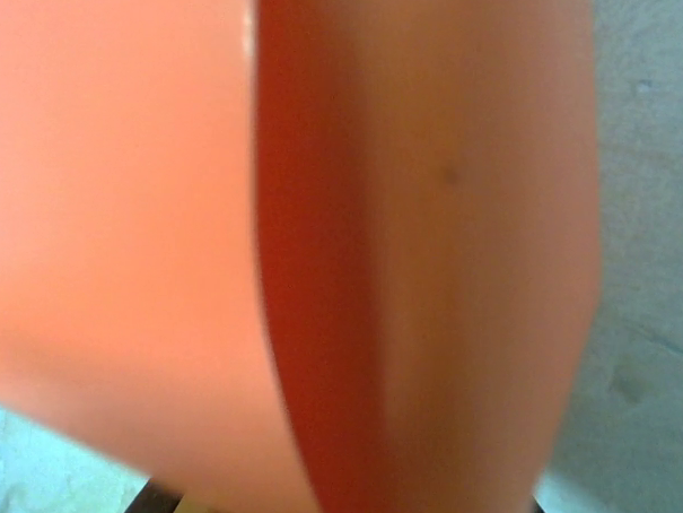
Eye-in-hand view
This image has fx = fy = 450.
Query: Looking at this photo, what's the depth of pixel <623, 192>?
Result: 7.6 cm.
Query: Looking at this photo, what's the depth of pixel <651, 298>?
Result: 7.6 cm.
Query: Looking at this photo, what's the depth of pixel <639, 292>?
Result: 7.7 cm.
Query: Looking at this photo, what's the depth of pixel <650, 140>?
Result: 7.3 cm.
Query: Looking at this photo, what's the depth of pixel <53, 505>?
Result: 26.2 cm.
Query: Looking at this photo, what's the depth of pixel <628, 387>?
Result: 8.0 cm.
